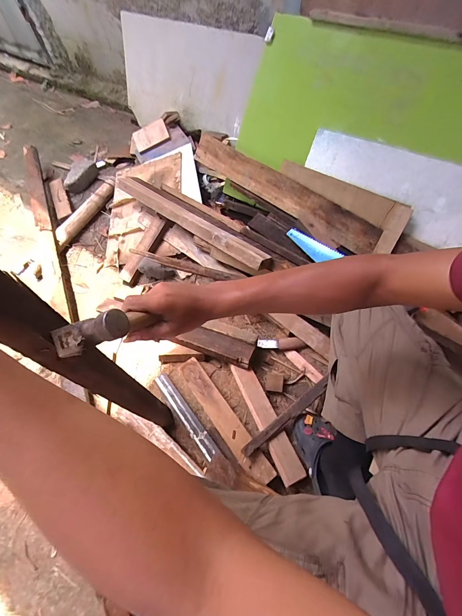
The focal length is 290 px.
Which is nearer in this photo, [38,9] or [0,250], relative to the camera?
[0,250]

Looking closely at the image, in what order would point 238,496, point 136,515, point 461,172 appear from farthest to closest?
1. point 461,172
2. point 238,496
3. point 136,515

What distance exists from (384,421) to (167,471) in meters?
0.457

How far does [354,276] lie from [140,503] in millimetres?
347

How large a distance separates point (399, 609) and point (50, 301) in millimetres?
1104

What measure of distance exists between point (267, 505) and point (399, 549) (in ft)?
0.564

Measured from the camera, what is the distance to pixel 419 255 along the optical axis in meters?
0.366

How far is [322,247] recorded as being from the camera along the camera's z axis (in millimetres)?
886

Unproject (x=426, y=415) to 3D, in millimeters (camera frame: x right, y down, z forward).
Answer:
(334, 183, 500)

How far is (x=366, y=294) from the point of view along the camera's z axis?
15.85 inches

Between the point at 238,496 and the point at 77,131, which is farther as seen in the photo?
the point at 77,131

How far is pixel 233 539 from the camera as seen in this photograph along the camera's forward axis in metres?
0.184

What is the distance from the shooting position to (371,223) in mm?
924

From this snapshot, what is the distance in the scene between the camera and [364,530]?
400 mm

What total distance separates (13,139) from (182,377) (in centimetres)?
175.8

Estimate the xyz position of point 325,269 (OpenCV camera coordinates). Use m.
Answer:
(0.133, -0.055, 0.413)

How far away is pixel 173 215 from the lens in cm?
103.4

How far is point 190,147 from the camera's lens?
4.052 ft

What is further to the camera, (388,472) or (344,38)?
(344,38)

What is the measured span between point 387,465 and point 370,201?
2.479 feet

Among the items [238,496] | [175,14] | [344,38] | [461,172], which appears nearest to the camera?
[238,496]

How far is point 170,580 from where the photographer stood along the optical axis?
0.528 feet

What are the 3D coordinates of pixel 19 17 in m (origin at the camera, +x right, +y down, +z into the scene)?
(-1.264, -1.730, 1.749)
